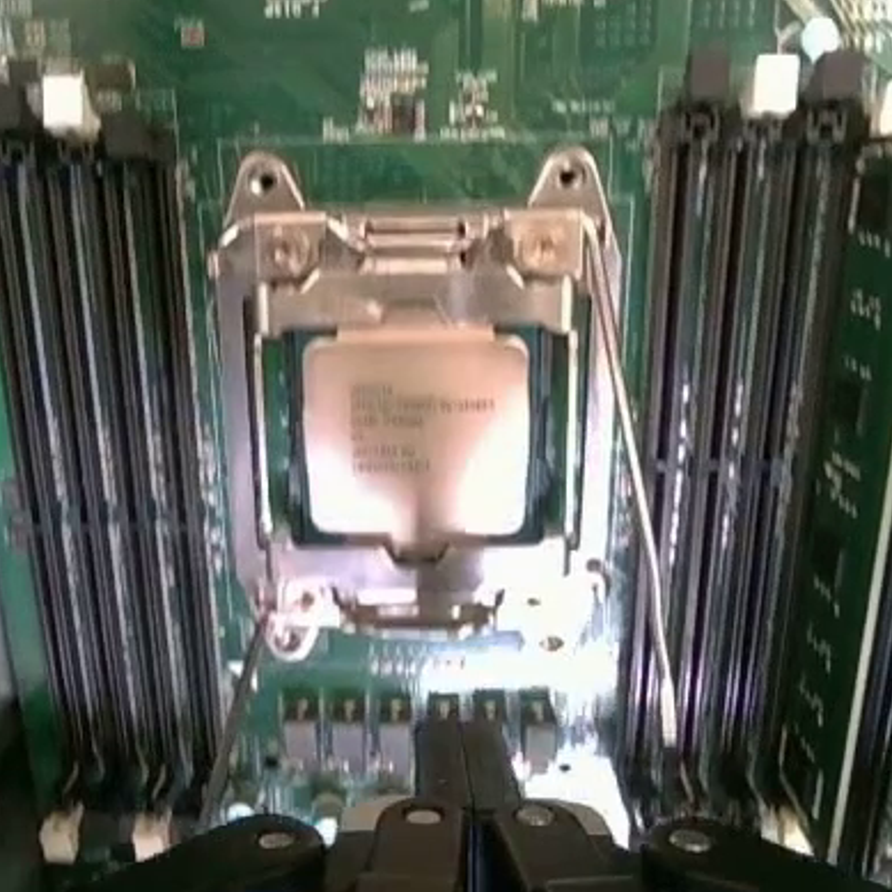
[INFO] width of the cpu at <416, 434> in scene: 1.7 inches.
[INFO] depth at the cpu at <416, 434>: 6.8 inches.
